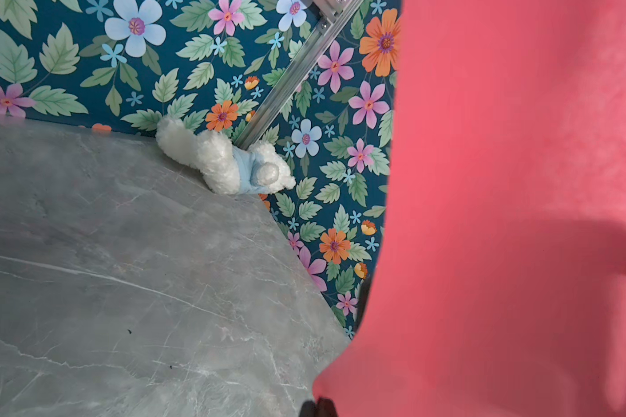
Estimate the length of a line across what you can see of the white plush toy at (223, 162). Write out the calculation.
Real size ≈ 29.3 cm
Edges: (159, 146), (295, 181)
Size in the image = √((295 - 159)² + (181 - 146)²) = 140 px
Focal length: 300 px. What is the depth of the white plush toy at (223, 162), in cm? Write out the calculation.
Distance from the camera = focal length · real size / size in the image = 300 · 29.3 / 140 = 62.8 cm
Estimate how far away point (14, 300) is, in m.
0.321
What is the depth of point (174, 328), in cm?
43.0
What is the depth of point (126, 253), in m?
0.440
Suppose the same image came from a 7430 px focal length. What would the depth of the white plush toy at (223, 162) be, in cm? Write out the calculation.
Distance from the camera = focal length · real size / size in the image = 7430 · 29.3 / 140 = 1555.0 cm
